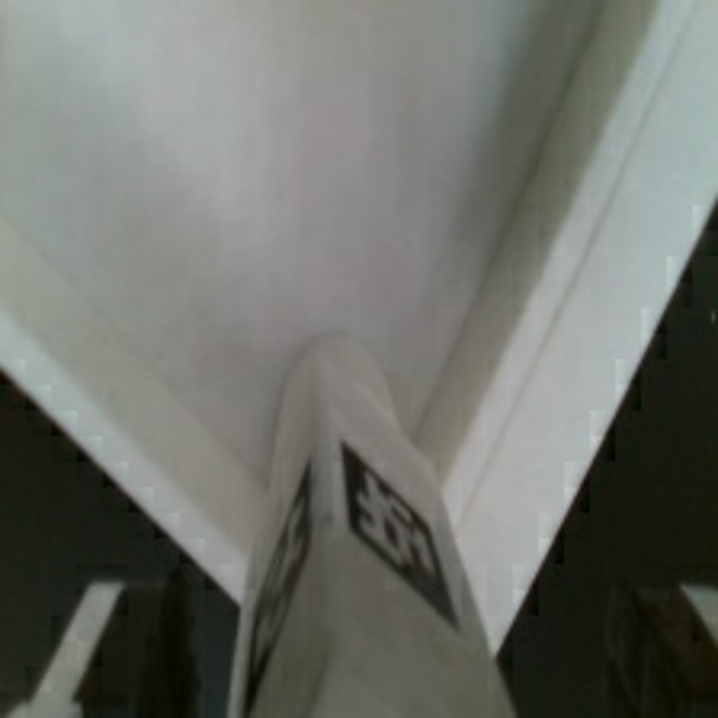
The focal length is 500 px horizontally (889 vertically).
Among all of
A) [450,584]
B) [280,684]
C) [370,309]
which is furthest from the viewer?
[370,309]

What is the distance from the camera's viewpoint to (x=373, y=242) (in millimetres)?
135

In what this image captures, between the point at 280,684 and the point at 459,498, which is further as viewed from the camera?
the point at 459,498

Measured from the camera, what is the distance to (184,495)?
114 mm

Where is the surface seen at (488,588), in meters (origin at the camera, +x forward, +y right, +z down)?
(0.123, 0.030, 0.032)

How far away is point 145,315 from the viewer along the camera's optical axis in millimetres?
133

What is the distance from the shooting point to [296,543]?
81mm

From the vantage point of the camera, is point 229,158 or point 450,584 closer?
point 450,584

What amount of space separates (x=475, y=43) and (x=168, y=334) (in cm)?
9.1

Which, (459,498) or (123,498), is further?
(123,498)

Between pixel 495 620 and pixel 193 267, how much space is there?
0.091 metres

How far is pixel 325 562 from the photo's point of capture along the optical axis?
6.6cm

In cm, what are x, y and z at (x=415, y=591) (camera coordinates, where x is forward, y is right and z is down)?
(7.5, 0.8, 2.0)

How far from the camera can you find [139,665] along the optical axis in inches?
2.70

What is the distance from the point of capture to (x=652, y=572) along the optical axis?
161mm

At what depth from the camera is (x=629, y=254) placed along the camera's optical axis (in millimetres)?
114

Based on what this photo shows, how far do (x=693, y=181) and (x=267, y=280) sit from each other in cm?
10.2

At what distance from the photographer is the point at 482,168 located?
13.5cm

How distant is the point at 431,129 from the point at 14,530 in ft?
0.425

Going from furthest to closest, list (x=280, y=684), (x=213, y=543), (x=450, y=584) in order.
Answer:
(x=213, y=543) → (x=450, y=584) → (x=280, y=684)

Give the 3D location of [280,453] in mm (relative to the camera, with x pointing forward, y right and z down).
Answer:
(121, -20, 13)

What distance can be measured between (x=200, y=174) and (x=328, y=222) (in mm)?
33

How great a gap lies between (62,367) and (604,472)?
0.476 feet
